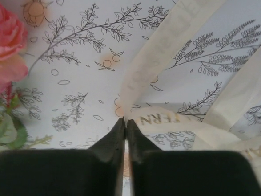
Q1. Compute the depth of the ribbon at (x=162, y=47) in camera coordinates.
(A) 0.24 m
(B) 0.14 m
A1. B

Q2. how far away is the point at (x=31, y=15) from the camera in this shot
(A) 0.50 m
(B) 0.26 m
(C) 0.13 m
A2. C

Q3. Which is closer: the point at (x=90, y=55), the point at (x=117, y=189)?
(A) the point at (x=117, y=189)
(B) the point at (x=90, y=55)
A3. A

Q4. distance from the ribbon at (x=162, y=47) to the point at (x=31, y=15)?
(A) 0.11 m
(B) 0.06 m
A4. A

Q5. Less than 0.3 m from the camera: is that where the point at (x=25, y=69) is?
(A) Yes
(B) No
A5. A

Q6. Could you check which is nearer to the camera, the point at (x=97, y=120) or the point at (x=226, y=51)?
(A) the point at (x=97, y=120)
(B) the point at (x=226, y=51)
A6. B

